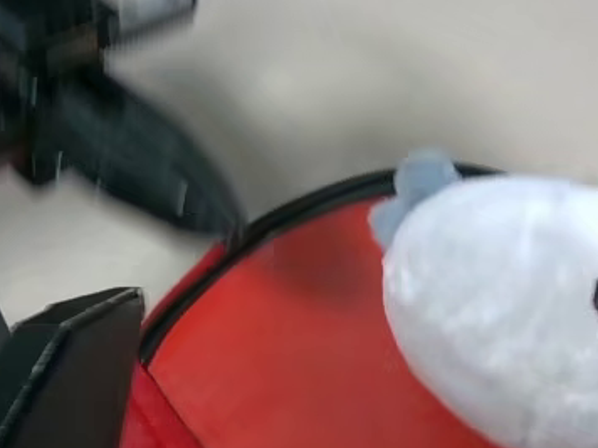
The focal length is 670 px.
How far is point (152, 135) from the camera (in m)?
0.182
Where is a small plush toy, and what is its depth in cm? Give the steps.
Position in the image: (496, 259)
Edge pixels: (454, 412), (590, 184)
Apparent span = √((590 - 454)² + (412 - 184)²) = 265 px
Real span ≈ 6.6 cm
Distance = focal length · real span / apparent span = 670 · 6.6 / 265 = 16.7 cm
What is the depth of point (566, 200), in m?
0.159
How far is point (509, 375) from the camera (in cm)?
15.2
